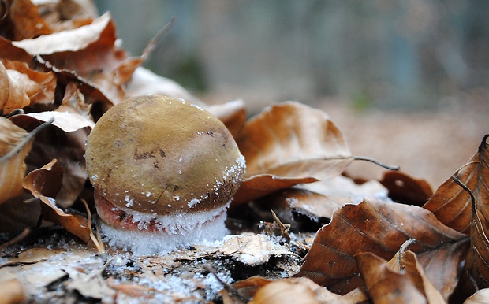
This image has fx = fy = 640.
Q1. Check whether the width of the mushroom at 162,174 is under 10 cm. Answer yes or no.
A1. yes

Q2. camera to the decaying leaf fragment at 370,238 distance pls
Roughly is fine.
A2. 21 cm

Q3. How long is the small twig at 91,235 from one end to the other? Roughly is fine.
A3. 2 cm

